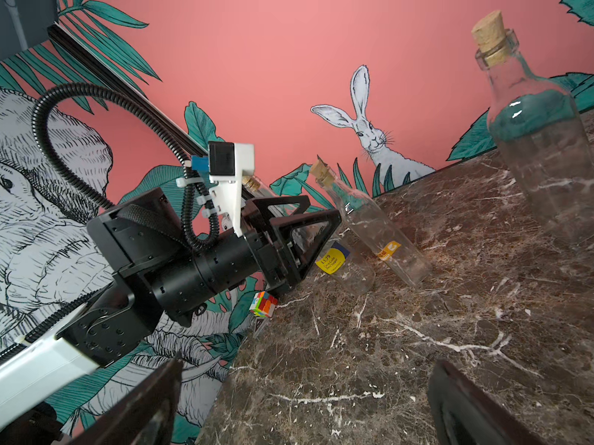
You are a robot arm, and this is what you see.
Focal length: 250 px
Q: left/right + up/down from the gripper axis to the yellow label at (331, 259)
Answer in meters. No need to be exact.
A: right 0.05, then down 0.18
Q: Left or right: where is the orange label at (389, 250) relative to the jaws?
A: right
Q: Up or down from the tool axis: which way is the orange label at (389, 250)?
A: down
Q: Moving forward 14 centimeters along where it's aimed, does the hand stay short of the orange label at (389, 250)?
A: Yes
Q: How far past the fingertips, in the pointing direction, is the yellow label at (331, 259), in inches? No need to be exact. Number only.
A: 13
